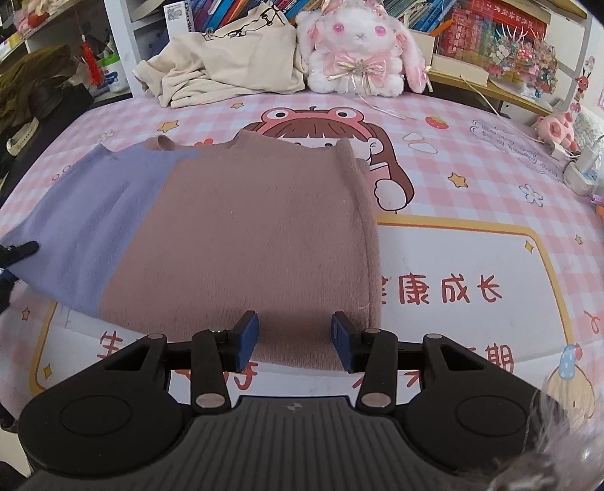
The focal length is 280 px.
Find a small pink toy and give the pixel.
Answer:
[558,128]

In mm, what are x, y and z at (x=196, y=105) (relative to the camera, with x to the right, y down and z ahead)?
(-159, -243, 402)

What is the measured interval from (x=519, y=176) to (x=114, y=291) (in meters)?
0.474

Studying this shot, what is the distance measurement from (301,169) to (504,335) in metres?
0.219

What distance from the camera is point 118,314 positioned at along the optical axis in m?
0.164

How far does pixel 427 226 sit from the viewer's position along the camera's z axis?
9.36 inches

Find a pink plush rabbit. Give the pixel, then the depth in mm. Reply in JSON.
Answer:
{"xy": [359, 49], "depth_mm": 326}

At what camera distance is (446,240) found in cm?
22.8

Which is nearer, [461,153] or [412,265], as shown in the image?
[412,265]

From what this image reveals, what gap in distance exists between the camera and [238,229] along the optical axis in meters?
0.194

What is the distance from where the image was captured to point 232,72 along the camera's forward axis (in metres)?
0.395

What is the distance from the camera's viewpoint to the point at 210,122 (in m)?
0.361

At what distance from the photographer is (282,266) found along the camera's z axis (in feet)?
0.573

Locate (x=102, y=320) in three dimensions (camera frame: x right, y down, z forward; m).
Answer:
(-0.149, 0.054, 0.180)

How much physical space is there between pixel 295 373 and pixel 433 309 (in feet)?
0.374

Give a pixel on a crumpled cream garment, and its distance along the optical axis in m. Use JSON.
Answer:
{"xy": [226, 64], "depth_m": 0.389}

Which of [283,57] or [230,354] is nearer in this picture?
[230,354]

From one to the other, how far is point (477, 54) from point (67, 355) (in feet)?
2.476

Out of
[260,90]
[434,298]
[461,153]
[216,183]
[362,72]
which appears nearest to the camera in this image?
[434,298]

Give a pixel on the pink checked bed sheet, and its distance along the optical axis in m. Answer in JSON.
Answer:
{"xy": [471, 177], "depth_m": 0.280}

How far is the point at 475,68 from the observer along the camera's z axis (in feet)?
1.225
